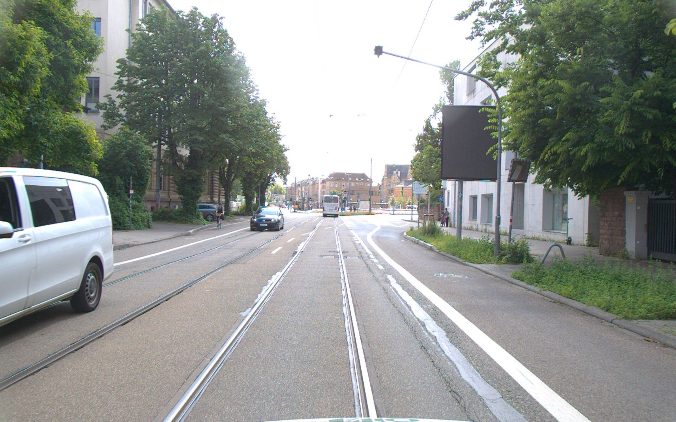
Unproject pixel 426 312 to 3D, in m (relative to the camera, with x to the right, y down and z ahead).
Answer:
(1.24, 1.49, 8.45)

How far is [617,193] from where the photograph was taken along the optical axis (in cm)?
1860

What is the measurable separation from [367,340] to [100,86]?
4219cm

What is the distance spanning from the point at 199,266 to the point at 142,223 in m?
19.0

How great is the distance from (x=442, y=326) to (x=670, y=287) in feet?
15.4

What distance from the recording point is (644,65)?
16909 mm

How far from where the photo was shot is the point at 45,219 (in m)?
6.81

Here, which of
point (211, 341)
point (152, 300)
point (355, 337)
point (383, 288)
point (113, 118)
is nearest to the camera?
point (211, 341)

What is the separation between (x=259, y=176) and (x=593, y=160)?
6286cm

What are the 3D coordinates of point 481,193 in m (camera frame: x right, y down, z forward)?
(10.35, -0.99, 42.80)

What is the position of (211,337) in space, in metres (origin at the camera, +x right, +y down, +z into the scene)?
(-1.55, 1.46, 6.71)

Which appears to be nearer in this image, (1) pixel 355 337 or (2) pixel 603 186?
(1) pixel 355 337

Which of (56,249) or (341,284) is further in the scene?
(341,284)

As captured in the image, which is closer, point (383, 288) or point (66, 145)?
point (383, 288)

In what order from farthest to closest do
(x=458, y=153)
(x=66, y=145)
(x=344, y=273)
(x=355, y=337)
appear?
(x=458, y=153) → (x=66, y=145) → (x=344, y=273) → (x=355, y=337)

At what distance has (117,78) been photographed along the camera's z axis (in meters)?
45.2

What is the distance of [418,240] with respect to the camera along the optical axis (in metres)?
28.0

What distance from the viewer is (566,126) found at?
53.6 feet

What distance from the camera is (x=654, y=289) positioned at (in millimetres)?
9620

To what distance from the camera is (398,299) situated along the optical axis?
986 cm

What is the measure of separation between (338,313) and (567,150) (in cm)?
1076

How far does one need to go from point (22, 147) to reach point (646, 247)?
19.7m

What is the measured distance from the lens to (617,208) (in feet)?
60.7
